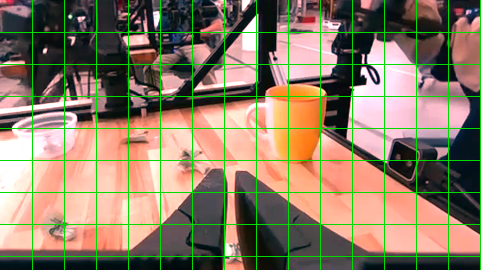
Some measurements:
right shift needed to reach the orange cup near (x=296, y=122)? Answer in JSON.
{"value": true}

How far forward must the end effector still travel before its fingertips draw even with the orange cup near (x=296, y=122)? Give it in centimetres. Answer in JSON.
{"value_cm": 33.7}

